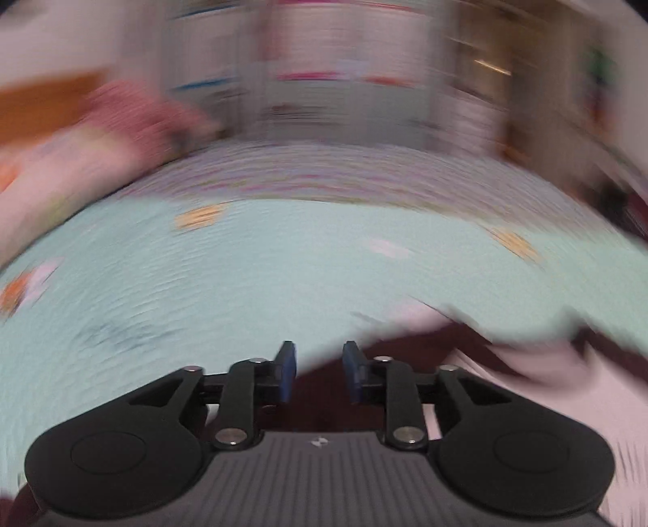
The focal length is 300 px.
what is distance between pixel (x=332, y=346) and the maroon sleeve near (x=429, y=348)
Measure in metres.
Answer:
Roughly 0.082 m.
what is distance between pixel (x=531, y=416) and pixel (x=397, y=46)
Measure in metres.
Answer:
Roughly 2.210 m.
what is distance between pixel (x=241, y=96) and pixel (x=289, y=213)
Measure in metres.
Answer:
Roughly 1.754 m.
